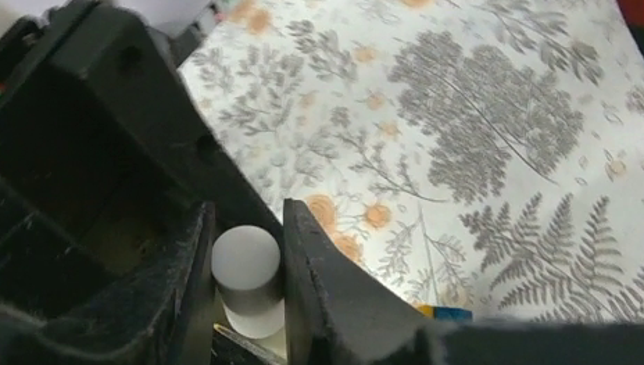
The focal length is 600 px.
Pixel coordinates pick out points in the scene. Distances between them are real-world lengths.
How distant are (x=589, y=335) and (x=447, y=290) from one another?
39.3cm

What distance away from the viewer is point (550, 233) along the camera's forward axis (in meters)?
0.392

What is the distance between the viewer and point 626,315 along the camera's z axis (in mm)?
360

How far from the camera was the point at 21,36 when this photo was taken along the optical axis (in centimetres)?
13.2

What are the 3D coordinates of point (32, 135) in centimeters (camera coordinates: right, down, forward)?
(-6.6, -1.1, 12.9)

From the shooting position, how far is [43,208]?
0.138 meters

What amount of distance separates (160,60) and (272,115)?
41.1 cm

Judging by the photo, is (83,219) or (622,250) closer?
(83,219)

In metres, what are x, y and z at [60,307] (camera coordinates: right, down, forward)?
(-0.058, 0.027, 0.128)

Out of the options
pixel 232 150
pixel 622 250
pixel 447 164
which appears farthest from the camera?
pixel 232 150

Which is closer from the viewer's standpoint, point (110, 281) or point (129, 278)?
point (129, 278)

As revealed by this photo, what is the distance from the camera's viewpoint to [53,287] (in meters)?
0.126

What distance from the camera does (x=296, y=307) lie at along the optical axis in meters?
0.084

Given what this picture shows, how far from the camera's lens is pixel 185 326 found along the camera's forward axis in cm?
7.4

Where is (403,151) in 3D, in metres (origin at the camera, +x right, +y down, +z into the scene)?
(0.060, -0.024, 0.465)

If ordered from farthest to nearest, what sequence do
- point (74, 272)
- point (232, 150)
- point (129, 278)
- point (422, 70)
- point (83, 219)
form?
point (232, 150), point (422, 70), point (83, 219), point (74, 272), point (129, 278)

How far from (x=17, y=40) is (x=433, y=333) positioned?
129 mm

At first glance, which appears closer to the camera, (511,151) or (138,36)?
(138,36)

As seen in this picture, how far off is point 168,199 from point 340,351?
13.0cm

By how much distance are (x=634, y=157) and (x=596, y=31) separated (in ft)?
0.292

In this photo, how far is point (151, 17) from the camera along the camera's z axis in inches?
27.39

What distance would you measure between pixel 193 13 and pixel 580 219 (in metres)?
0.512

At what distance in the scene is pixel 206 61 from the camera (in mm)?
625
